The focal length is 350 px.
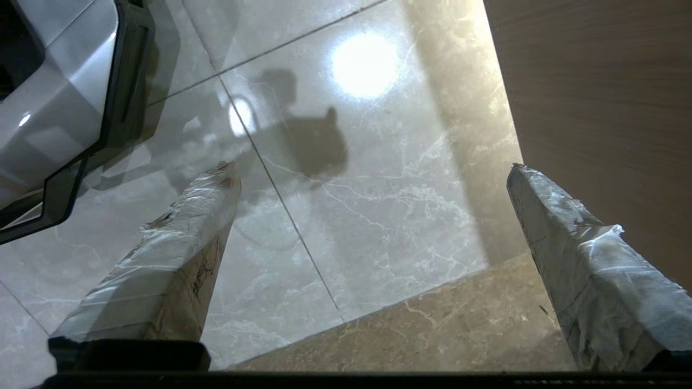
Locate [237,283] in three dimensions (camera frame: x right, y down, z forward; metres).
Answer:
(-0.230, 0.184, 0.733)

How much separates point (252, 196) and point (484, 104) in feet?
1.511

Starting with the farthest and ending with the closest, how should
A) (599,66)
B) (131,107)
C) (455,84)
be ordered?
1. (455,84)
2. (131,107)
3. (599,66)

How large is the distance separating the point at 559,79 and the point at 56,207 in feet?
2.054

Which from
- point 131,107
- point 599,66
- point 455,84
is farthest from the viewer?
point 455,84

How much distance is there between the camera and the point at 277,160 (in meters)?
0.639

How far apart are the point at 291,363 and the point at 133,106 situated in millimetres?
575

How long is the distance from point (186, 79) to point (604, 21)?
0.577m

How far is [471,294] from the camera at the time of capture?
2.323 ft

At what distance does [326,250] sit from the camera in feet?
2.354

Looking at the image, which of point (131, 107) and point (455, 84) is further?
point (455, 84)

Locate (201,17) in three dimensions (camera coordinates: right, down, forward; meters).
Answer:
(-0.233, -0.285, 0.559)

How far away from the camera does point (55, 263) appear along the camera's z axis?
0.692 metres

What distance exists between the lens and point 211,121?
619mm

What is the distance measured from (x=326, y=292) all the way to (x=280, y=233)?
0.553 ft

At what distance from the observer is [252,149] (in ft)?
2.095

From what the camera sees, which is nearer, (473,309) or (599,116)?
(599,116)

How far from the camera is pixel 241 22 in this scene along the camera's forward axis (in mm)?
559

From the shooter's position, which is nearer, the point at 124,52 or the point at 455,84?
the point at 124,52

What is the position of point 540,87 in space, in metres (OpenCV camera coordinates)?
(0.234, -0.131, 0.425)

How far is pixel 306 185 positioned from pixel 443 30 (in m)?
0.357

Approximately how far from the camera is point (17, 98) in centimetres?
37.0

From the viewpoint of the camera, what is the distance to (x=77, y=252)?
27.10 inches
